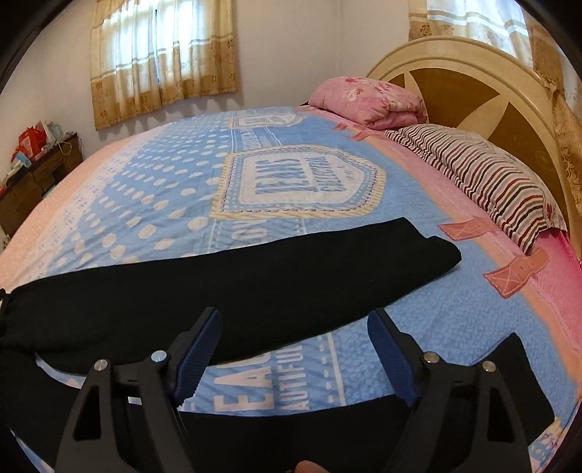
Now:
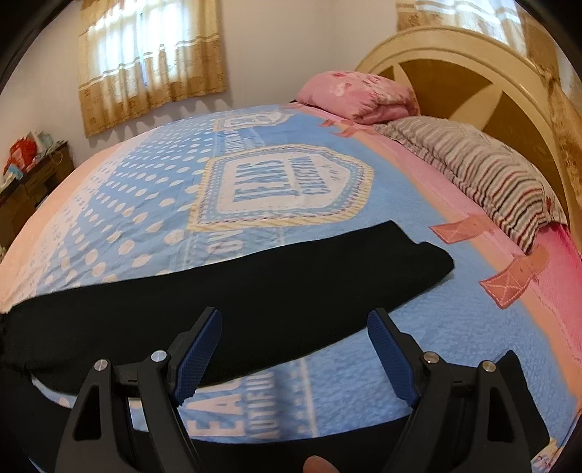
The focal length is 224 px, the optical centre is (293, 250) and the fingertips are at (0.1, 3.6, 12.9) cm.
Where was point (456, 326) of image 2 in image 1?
[464, 310]
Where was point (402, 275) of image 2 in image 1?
[415, 264]
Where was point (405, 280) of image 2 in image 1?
[418, 268]
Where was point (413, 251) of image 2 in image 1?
[424, 245]
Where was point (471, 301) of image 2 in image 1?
[477, 289]
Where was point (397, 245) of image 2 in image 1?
[409, 238]
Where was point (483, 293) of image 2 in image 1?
[487, 284]
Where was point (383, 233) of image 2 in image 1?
[397, 228]
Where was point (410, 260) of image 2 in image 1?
[421, 252]
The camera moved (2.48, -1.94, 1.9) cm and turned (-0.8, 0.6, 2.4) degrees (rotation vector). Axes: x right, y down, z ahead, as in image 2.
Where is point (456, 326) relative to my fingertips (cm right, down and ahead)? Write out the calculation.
In image 1: (464, 310)
Lens distortion: too large to triangulate
Depth by eye ≈ 15.9 cm
Right of the camera ≈ 15.3 cm
Down from the camera ≈ 7.1 cm
From the fingertips = (right, down, depth) − fingertips = (15.3, 7.1, 15.9) − (0.1, 3.6, 12.9) = (15.2, 3.5, 3.0) cm
Is that point where the fingertips would close? no
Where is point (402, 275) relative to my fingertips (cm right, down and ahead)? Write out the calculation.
In image 1: (415, 264)
Lens distortion: too large to triangulate
Depth by eye ≈ 21.0 cm
Right of the camera ≈ 11.2 cm
Down from the camera ≈ 2.6 cm
From the fingertips = (right, down, depth) − fingertips = (11.2, 2.6, 21.0) − (0.1, 3.6, 12.9) = (11.1, -1.0, 8.1) cm
Is that point where the fingertips would close? no
